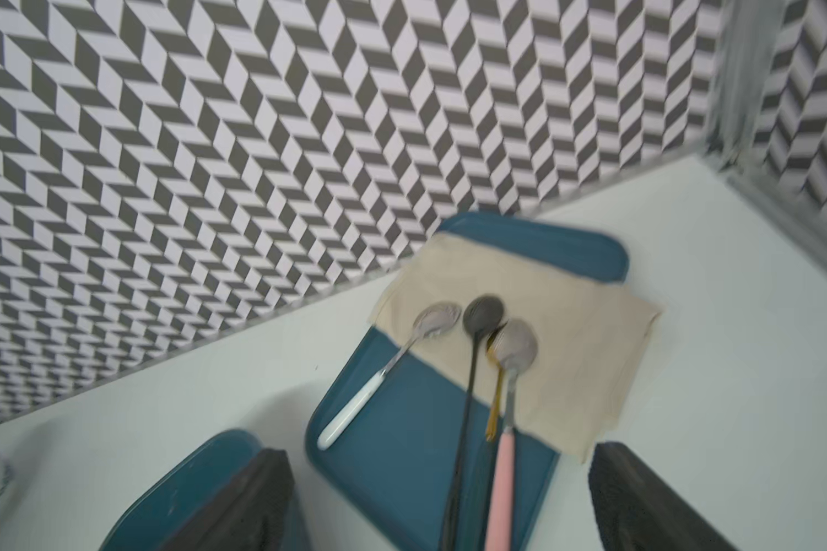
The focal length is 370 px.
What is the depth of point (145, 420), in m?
0.508
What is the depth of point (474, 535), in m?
0.262
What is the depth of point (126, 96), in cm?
34.7
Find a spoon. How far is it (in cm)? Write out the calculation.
Position in the image: (438, 318)
Opposite edges: (323, 429), (453, 303)
Size in the image = sqrt((453 - 323)**2 + (429 - 303)**2) = 181 px
Real size ~ 17.3 cm
Distance from the camera = focal length * real size / size in the image = 370 * 17.3 / 181 = 35.4 cm
